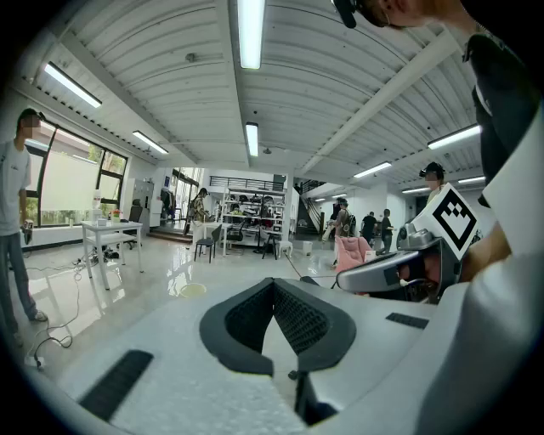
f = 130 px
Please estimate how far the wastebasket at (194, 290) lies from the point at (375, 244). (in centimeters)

569 centimeters

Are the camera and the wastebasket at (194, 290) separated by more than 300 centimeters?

no

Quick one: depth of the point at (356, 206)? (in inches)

203 inches

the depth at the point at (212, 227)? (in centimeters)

291 centimeters

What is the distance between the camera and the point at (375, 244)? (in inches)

160 inches

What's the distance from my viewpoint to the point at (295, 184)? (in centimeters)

520 centimeters

